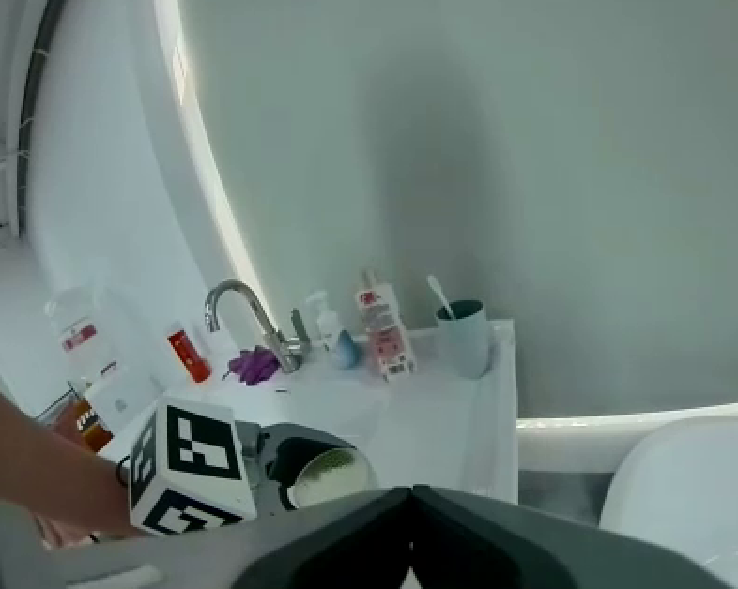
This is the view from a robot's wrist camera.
Report the point-to-point distance between the point @ (320, 471) and the surface at (447, 105). (in cm) -> It's about 65.1 cm.
Depth check: is the point @ (320, 471) in front of the surface at (673, 291) from the camera's point of view? -> yes
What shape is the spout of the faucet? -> A curved, upside-down U or hook
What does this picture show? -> A wide-angle view of a bathroom sink area with toiletries along the counter, while an arm and a gripper with a marker cube are in the foreground.
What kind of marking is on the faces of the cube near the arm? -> Its white faces carry black square markers with blocky white patterns inside.
